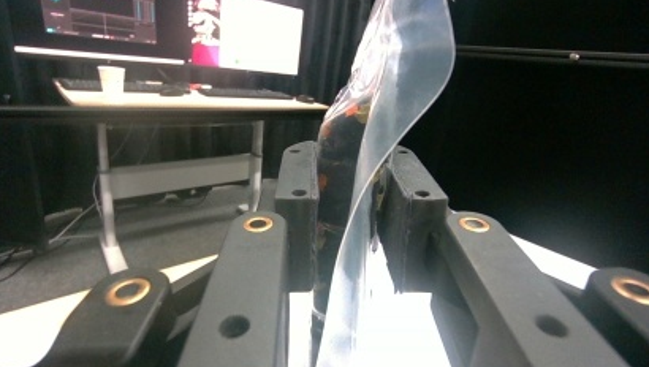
depth order the spot at (162, 67) vs the spot at (27, 340) - farther: The spot at (162, 67)
camera range to the spot at (461, 337): 7.2 centimeters
the spot at (570, 26)-to-spot at (84, 57) depth gap: 29.8 centimeters
the spot at (363, 225) z-depth: 9.3 centimeters
the spot at (463, 32) z distance from camera: 129.1 centimeters
line length the spot at (570, 26) to the spot at (162, 67): 153.2 centimeters
